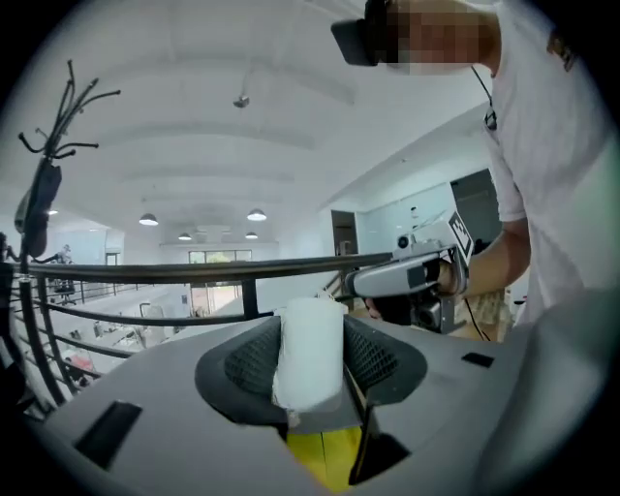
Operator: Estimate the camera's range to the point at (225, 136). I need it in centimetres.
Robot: 289.7 centimetres
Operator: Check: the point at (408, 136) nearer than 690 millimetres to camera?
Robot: no
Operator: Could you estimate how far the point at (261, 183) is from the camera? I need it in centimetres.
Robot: 533.8 centimetres
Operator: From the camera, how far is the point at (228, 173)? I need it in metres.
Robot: 4.421 metres
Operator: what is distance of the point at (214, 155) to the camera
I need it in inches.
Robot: 135.9 inches
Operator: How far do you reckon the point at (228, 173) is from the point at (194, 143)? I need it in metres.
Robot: 1.643 metres
